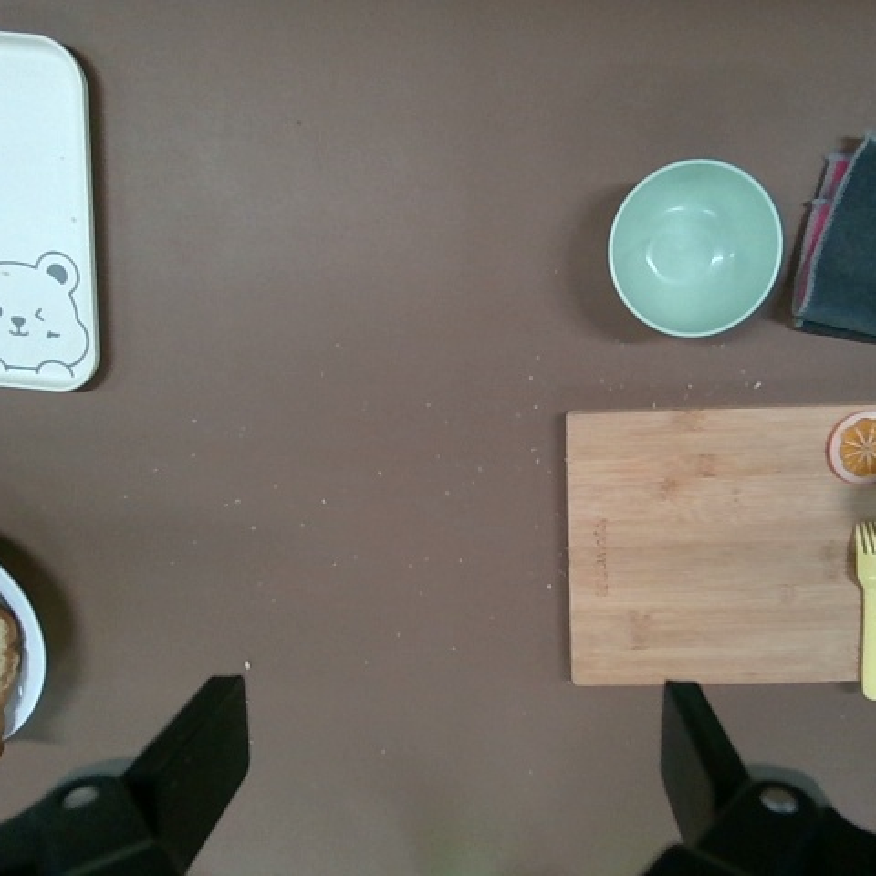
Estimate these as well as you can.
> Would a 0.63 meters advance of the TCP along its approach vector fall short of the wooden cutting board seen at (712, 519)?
No.
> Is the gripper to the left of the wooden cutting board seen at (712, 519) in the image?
Yes.
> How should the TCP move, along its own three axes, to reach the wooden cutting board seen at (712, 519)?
0.179 meters right, 0.050 meters down, 0.399 meters forward.
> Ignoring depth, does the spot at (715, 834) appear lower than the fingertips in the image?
Yes.
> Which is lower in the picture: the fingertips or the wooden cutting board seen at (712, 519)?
The fingertips.
